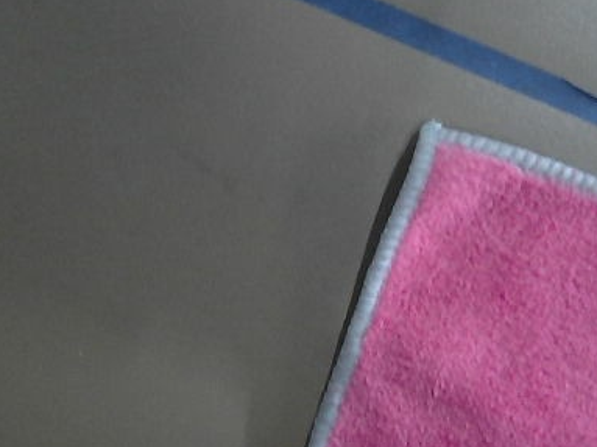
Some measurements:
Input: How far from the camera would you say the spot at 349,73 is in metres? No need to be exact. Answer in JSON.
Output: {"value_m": 0.23}
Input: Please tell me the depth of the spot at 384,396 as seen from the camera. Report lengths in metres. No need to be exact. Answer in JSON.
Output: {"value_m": 0.23}
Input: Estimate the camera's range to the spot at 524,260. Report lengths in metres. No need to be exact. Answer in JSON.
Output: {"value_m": 0.23}
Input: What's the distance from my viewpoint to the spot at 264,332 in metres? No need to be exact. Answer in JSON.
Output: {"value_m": 0.23}
